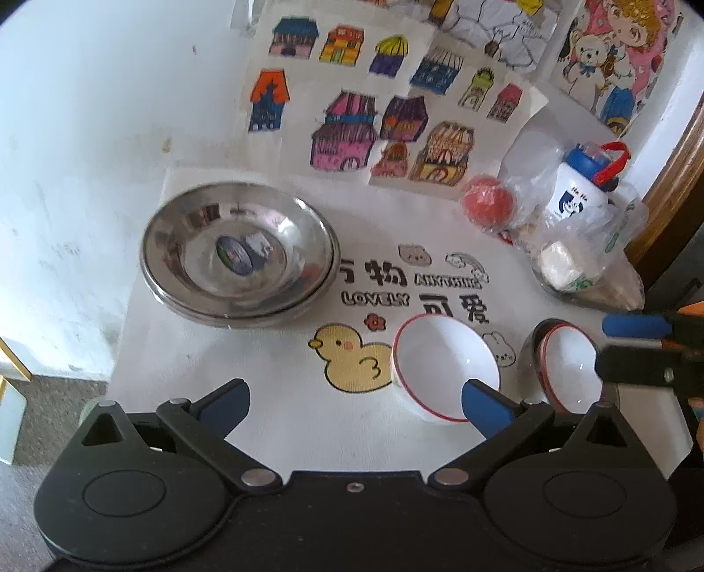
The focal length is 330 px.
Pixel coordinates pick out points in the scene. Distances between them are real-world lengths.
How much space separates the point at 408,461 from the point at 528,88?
46.4 cm

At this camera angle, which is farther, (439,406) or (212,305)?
(439,406)

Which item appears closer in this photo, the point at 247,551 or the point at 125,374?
the point at 247,551

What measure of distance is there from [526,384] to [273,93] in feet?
1.254

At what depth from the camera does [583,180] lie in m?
0.383

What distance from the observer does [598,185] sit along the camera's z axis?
0.369 meters

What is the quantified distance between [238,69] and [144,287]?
0.804 feet

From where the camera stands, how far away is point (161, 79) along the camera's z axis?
249 mm

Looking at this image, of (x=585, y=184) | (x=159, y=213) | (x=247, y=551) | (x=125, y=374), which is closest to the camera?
(x=247, y=551)

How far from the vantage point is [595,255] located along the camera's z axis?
1.120ft

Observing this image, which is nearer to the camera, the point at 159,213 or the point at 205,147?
the point at 159,213

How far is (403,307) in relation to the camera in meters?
0.298

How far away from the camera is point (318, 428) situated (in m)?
0.206

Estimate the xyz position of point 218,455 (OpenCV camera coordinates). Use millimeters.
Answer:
(-31, 35, 65)

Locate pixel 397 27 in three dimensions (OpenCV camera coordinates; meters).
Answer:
(0.046, -0.298, 0.260)

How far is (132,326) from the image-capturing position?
206mm

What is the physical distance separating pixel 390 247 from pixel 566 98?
1.221 feet

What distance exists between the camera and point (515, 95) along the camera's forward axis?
0.341m

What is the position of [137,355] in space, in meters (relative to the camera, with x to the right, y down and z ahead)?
(-0.152, 0.037, 0.192)

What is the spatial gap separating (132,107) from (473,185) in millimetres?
448

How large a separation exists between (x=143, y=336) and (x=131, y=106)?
0.900 feet

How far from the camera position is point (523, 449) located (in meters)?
0.070

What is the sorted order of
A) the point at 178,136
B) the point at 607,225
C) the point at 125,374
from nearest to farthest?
the point at 125,374
the point at 178,136
the point at 607,225
